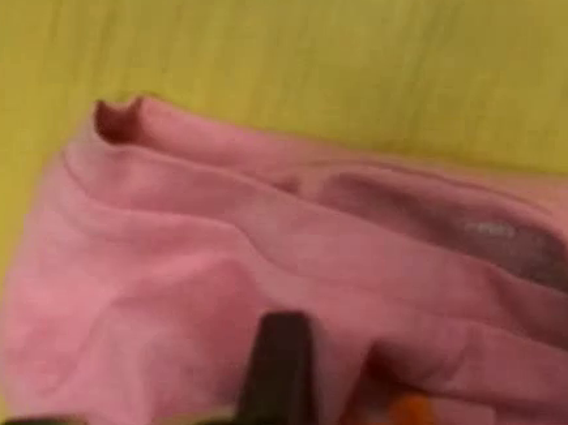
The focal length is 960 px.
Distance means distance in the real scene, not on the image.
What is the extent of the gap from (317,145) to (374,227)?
0.02 m

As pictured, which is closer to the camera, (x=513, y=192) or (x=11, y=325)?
(x=513, y=192)

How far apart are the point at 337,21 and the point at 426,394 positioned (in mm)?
72

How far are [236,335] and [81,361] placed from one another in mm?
32

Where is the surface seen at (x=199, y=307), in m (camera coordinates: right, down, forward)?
(-0.015, 0.017, 0.174)

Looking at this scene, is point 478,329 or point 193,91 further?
point 193,91

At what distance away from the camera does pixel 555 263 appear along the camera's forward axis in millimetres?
156

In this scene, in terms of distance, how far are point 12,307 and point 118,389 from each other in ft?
0.10

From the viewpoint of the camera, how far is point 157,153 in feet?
0.60

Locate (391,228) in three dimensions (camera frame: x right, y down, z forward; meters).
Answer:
(0.019, 0.003, 0.166)

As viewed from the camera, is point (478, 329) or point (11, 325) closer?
point (478, 329)

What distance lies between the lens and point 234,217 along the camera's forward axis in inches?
6.85

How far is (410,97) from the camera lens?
0.586 feet

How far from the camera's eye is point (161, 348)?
0.17m

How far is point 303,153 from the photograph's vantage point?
7.02 inches

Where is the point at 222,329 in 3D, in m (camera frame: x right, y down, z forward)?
(-0.011, 0.021, 0.173)

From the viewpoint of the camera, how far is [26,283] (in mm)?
190

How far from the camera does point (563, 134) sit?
16.9 cm

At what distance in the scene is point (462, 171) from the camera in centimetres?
16.8
